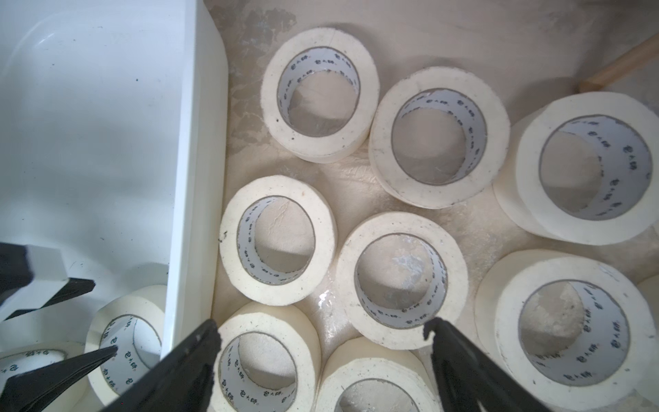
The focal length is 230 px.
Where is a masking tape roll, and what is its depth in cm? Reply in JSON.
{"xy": [323, 49], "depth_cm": 22.3}
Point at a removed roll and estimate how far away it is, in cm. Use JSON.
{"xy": [275, 288], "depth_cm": 22.5}
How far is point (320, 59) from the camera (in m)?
0.238
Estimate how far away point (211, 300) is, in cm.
25.6
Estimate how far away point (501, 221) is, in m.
0.231
